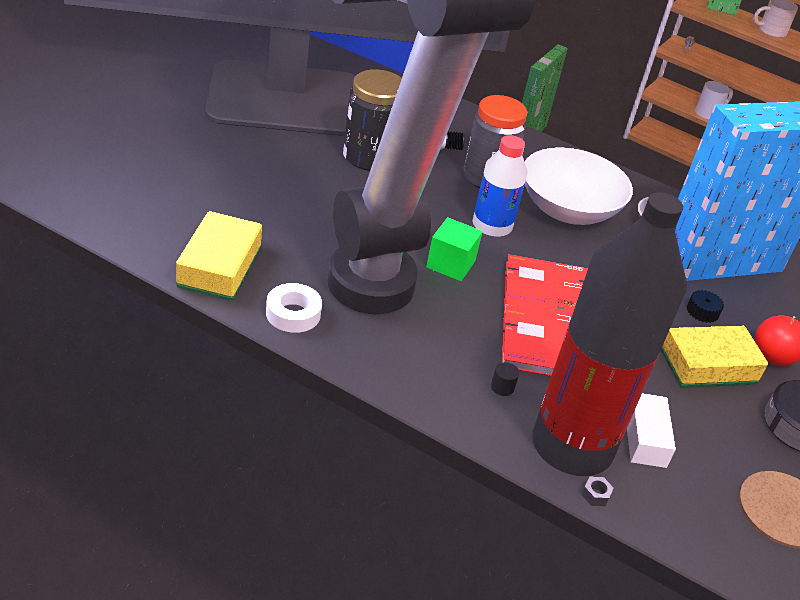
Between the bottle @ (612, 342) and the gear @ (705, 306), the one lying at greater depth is the gear.
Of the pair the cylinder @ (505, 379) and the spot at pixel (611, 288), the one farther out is the cylinder @ (505, 379).
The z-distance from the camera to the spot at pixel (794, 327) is 117 cm.
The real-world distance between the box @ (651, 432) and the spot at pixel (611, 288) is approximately 23 cm.
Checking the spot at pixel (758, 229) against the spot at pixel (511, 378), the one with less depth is the spot at pixel (511, 378).
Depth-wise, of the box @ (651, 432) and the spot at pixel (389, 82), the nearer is the box @ (651, 432).
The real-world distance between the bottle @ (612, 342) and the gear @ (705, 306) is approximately 37 cm.
